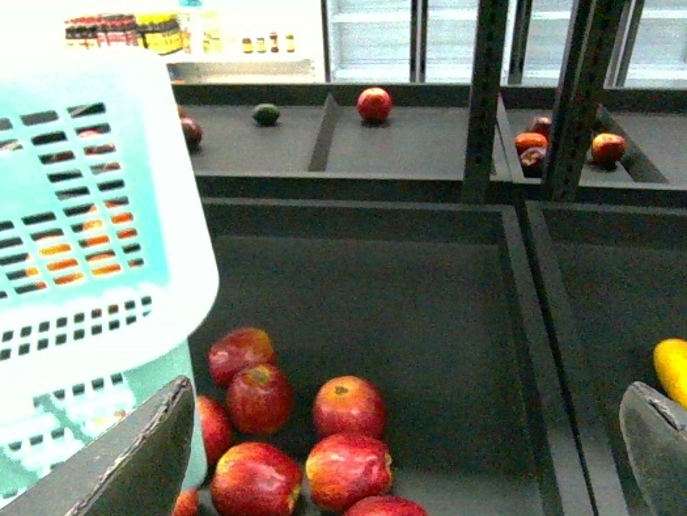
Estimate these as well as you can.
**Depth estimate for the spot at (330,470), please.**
Maybe 48.9 centimeters.

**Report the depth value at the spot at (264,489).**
48.2 centimeters, roughly.

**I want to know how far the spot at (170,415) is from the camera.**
8.8 centimeters.

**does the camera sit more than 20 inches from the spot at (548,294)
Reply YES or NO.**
YES

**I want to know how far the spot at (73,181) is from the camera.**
It's about 40.6 centimeters away.

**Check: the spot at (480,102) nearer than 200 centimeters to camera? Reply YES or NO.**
YES

